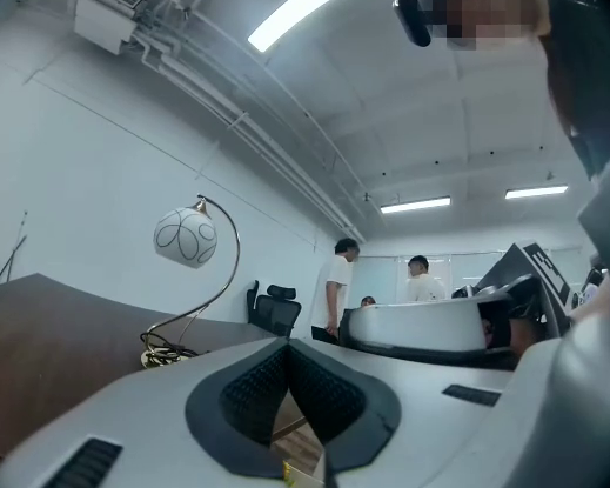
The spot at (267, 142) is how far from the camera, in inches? 77.3
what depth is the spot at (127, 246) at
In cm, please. 119.0
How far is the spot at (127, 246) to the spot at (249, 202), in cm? 157.7
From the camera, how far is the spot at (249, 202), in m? 2.362
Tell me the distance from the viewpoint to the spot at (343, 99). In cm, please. 216.7
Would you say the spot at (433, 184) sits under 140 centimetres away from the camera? No.
